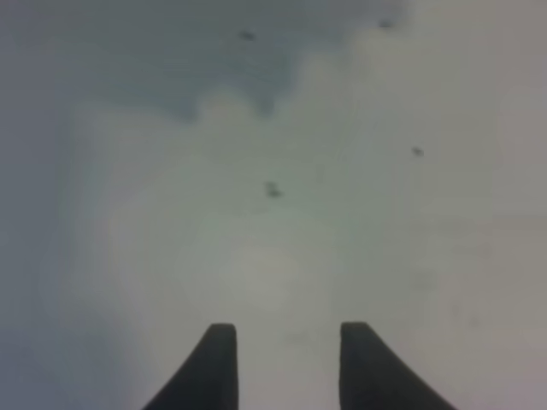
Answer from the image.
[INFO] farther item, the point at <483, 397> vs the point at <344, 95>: the point at <483, 397>
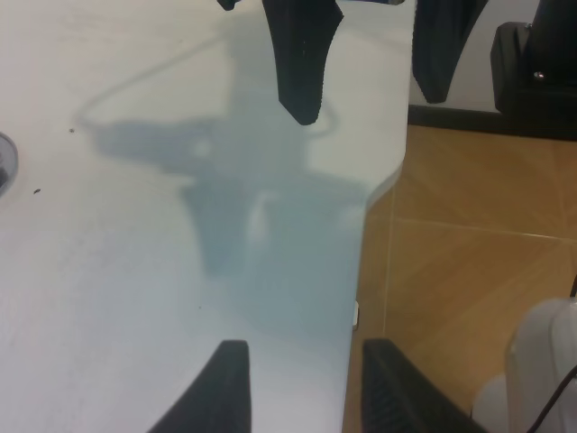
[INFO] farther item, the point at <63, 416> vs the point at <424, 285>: the point at <424, 285>
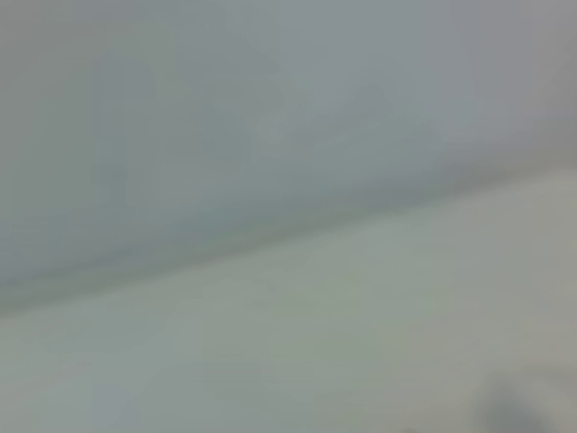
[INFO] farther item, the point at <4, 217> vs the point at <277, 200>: the point at <277, 200>
